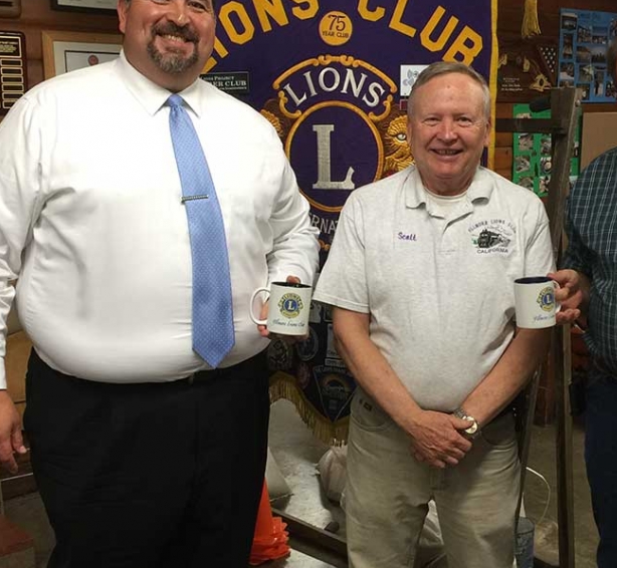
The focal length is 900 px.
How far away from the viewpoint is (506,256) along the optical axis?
1846 millimetres

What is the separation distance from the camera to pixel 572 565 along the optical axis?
2.79 meters

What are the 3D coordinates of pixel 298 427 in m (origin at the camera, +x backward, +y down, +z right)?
(-4.38, 0.70, -0.04)

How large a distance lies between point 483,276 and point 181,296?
614 millimetres

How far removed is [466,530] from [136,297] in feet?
2.83

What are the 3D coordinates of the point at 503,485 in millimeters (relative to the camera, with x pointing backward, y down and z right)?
(-1938, 442, 429)

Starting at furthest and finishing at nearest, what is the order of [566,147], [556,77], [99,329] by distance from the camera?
[556,77] → [566,147] → [99,329]

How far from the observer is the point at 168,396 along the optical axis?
1805 mm

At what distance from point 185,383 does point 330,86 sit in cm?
114

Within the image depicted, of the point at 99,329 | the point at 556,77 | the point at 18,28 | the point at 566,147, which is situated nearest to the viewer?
the point at 99,329

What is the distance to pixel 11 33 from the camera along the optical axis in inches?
129

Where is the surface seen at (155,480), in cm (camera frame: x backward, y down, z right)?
(-182, 39, -31)

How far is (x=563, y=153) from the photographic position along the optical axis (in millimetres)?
2443

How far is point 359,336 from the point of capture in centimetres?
191

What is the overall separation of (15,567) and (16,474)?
0.70m

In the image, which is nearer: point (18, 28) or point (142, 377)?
point (142, 377)

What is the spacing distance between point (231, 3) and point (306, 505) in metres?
1.91

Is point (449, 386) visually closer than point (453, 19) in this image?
Yes

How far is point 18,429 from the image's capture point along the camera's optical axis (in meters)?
1.79

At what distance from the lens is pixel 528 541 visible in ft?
9.16

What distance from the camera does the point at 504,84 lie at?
15.3 ft

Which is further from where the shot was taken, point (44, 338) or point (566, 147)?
point (566, 147)

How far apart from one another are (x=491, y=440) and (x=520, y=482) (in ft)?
0.54
